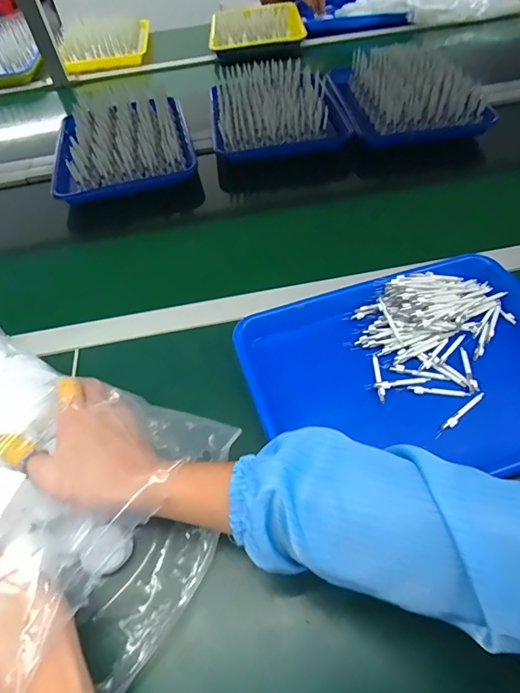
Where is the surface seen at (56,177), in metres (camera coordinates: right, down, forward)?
(-0.324, -0.270, 0.653)

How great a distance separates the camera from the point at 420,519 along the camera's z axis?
22.9 cm

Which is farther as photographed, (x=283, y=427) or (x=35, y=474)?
(x=283, y=427)

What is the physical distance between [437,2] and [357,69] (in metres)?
0.246

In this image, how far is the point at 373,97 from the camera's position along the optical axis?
2.243ft

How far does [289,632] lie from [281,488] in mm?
159

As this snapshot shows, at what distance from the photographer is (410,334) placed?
439 mm

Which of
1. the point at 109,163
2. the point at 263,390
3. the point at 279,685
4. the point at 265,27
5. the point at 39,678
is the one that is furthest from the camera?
the point at 265,27

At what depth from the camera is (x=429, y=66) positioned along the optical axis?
0.657m

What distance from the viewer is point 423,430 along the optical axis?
391 millimetres

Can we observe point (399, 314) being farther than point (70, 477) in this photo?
Yes

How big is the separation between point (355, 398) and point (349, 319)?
10.3cm

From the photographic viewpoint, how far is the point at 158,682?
11.58 inches

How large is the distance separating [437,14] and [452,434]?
2.814ft

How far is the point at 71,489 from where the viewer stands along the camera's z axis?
310mm

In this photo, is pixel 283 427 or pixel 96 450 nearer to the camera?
pixel 96 450

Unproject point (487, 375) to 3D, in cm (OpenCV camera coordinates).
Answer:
(22.9, 2.9, 41.4)

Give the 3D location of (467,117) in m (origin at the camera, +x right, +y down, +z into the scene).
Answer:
(0.314, -0.346, 0.620)

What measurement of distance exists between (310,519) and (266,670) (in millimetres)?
154

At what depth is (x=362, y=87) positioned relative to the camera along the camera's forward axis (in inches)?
28.09

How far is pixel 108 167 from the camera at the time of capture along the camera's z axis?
0.658 metres

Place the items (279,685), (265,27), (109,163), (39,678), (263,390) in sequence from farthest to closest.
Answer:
(265,27) > (109,163) > (263,390) > (279,685) > (39,678)

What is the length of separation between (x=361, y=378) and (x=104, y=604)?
30.4 centimetres
